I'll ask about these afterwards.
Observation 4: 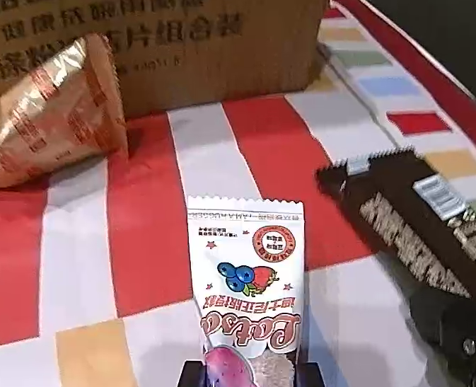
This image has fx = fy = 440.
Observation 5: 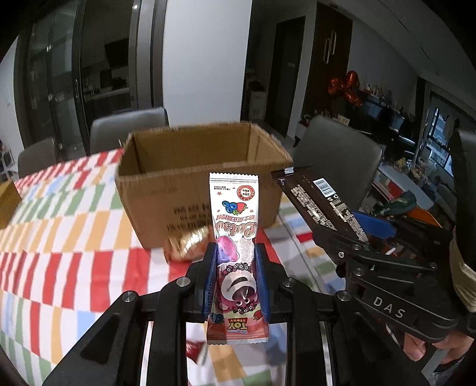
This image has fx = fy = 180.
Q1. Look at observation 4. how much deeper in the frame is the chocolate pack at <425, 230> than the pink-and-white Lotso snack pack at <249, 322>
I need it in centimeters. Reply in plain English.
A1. The chocolate pack at <425, 230> is farther by 4.8cm.

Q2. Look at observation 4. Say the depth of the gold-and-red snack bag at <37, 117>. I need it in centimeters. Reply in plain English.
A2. 16.1cm.

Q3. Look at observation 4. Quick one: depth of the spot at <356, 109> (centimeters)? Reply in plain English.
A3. I'd estimate 25.2cm.

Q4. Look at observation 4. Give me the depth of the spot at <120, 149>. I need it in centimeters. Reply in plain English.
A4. 21.0cm.

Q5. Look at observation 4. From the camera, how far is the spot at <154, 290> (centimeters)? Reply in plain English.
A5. Estimated at 16.2cm.

